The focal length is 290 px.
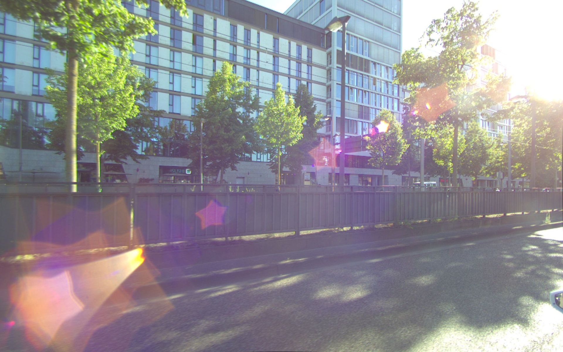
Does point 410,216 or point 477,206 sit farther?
point 477,206

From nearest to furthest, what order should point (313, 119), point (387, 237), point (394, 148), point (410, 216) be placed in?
point (387, 237) → point (410, 216) → point (394, 148) → point (313, 119)

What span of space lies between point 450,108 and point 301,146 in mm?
24236

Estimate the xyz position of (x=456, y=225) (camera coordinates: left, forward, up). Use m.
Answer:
(-4.91, 8.19, -1.28)

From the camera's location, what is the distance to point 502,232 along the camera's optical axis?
8.43 meters

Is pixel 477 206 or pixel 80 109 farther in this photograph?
pixel 80 109

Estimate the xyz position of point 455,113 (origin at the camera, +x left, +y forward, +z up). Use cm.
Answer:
(-542, 911, 194)

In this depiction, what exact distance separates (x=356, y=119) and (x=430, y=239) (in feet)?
164

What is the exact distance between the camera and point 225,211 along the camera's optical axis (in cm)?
476

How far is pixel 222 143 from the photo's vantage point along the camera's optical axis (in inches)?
1030

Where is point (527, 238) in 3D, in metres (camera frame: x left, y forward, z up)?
(-6.68, 7.92, -1.58)

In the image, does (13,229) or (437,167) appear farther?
(437,167)

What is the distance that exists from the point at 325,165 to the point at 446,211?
1768 inches

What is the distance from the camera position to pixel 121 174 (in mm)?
36248

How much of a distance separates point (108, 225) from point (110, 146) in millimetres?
24221

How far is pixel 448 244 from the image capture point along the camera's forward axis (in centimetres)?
695

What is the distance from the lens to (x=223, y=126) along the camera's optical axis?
28.4 meters

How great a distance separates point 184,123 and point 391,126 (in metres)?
32.0

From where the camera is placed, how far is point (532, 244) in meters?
7.15

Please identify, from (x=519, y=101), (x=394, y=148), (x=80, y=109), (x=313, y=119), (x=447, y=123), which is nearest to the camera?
(x=447, y=123)

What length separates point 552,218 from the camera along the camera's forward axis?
11213 mm

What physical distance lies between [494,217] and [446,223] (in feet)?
9.04

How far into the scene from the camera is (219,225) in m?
4.83
